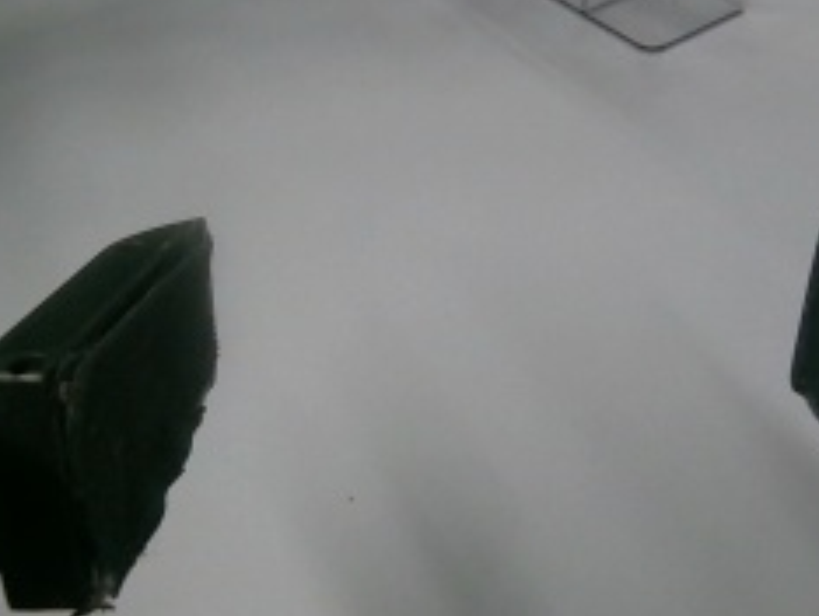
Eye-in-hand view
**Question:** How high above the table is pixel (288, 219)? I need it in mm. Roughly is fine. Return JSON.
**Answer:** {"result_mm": 0}

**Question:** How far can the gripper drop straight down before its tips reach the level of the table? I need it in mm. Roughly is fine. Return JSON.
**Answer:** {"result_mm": 97}

